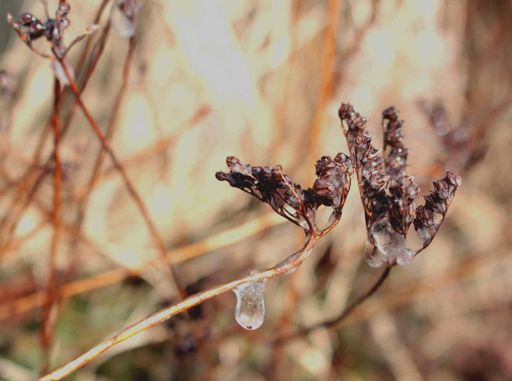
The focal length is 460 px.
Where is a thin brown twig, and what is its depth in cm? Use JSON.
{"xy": [56, 233], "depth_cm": 9.9}
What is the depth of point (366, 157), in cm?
6.6
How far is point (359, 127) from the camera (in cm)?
6.8
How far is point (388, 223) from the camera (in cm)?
7.1
